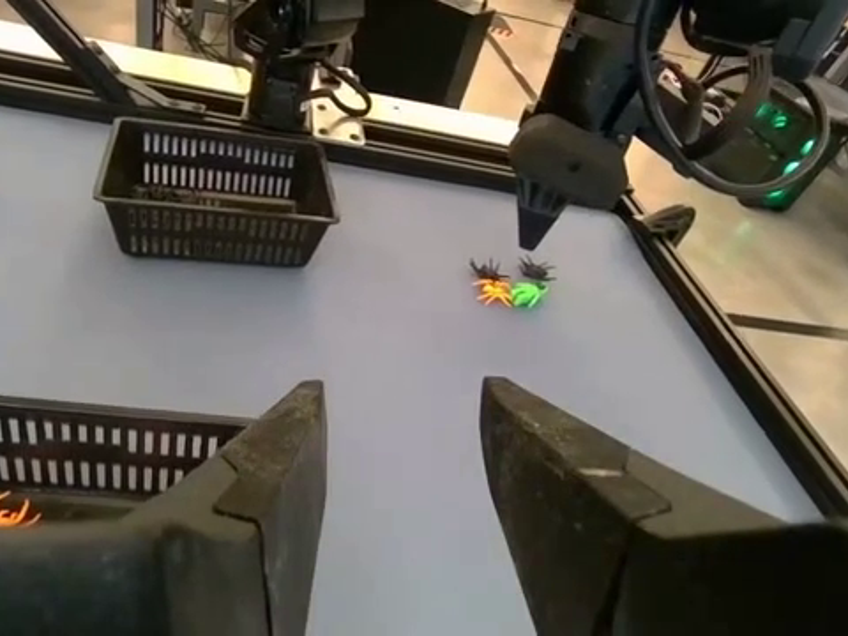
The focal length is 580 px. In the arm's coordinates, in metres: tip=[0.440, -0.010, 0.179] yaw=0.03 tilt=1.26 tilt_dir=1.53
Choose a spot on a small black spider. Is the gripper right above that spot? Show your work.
Small black spider: at (536, 271)
Where the gripper would land: below the image
Offset right in the image ≈ 0.190 m
Offset up in the image ≈ 0.325 m
Image right, in the arm's axes = (cos(yaw), sin(yaw)) = (cos(0.03), sin(0.03)) = (1.000, 0.030)
Image up, in the arm's axes = (-sin(yaw), cos(yaw)) = (-0.030, 1.000)
Move = offset right × image right + offset up × image up = 0.190 × (1.000, 0.030) + 0.325 × (-0.030, 1.000) = (0.180, 0.331) m
Goal = tip + move = (0.440, -0.010) + (0.180, 0.331) = (0.620, 0.321) m
Distance to move = √(0.180² + 0.331²) = 0.377 m
Lined up (within 0.02 m)? 0.377 ≥ 0.02, so no
